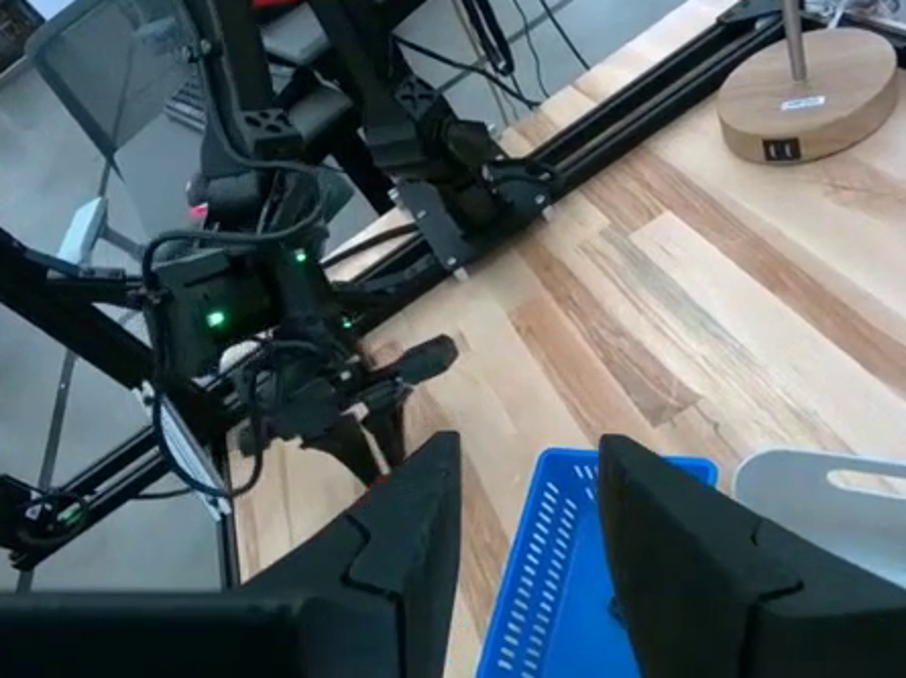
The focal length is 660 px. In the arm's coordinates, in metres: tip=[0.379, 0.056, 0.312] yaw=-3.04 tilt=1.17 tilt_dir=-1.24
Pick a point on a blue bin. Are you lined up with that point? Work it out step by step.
Blue bin: pixel (556, 646)
Spot straight below the gripper: below the picture
Offset right in the picture ≈ -0.120 m
Offset up in the picture ≈ 0.083 m
Picture right, in the arm's axes = (cos(yaw), sin(yaw)) = (cos(-3.04), sin(-3.04)) = (-0.995, -0.101)
Picture up, in the arm's axes = (-sin(yaw), cos(yaw)) = (0.101, -0.995)
Move = offset right × picture right + offset up × picture up = -0.120 × (-0.995, -0.101) + 0.083 × (0.101, -0.995) = (0.128, -0.070) m
Target = tip + move = (0.379, 0.056) + (0.128, -0.070) = (0.507, -0.014) m
Distance to move = √(0.128² + (-0.070)²) = 0.146 m
Lined up (within 0.02 m)? 0.146 ≥ 0.02, so no
